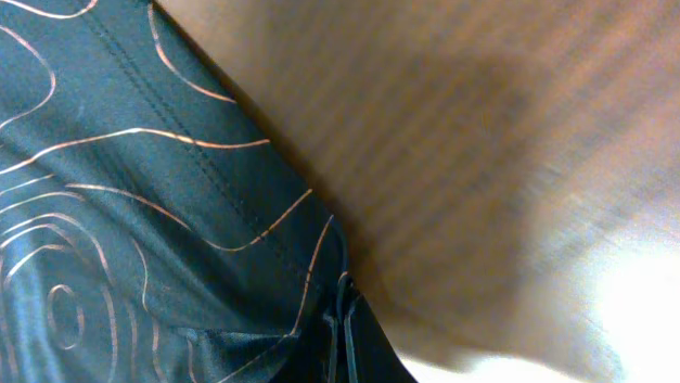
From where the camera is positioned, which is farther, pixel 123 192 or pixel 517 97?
pixel 123 192

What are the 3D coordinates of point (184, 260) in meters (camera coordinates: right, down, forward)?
(-0.054, 0.024, 0.121)

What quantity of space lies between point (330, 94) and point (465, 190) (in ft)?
0.13

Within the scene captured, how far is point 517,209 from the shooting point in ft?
0.26

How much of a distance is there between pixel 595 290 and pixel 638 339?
0.01 metres

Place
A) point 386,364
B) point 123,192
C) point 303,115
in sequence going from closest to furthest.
point 386,364
point 303,115
point 123,192

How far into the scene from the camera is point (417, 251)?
89mm

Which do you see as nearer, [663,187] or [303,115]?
[663,187]

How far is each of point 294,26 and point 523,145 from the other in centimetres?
6.0

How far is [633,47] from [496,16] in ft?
0.08

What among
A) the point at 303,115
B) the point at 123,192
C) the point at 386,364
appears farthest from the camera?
the point at 123,192

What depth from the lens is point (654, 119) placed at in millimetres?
65

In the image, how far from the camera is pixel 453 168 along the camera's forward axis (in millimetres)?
81

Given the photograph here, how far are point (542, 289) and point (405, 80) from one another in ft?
0.19

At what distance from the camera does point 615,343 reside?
0.256 ft

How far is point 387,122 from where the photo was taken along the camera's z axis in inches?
3.30

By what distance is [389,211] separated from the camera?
89 mm

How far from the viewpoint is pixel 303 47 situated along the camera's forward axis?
0.09 metres

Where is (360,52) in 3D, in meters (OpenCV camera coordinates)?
(0.005, -0.032, 0.082)

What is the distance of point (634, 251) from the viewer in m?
0.07

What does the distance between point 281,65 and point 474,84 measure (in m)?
0.05

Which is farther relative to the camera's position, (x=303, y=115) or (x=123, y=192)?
(x=123, y=192)

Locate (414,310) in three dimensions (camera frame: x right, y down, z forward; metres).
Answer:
(0.020, 0.032, 0.093)
